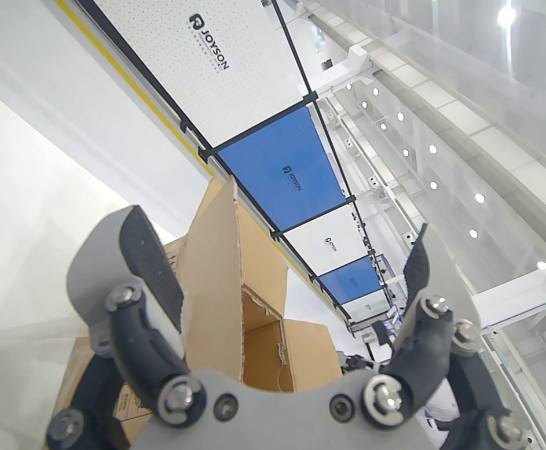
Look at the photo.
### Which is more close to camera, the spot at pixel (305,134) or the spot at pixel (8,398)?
The spot at pixel (8,398)

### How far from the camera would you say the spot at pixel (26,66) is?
Around 1.15 m

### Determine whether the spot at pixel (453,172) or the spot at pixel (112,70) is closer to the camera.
The spot at pixel (112,70)

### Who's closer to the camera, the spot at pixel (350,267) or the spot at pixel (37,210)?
The spot at pixel (37,210)

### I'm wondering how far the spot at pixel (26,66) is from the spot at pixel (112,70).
Around 0.67 m

